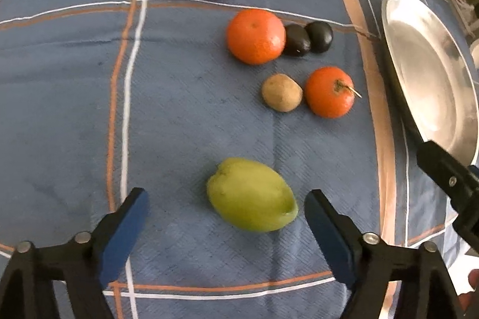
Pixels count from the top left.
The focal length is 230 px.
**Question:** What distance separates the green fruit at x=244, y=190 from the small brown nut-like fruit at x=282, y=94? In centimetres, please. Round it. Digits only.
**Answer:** 8

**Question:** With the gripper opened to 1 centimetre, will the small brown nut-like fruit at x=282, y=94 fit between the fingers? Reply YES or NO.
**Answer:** NO

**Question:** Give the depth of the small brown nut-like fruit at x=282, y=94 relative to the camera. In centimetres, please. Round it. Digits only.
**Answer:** 17

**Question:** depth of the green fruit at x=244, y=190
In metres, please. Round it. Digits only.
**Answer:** 0.13

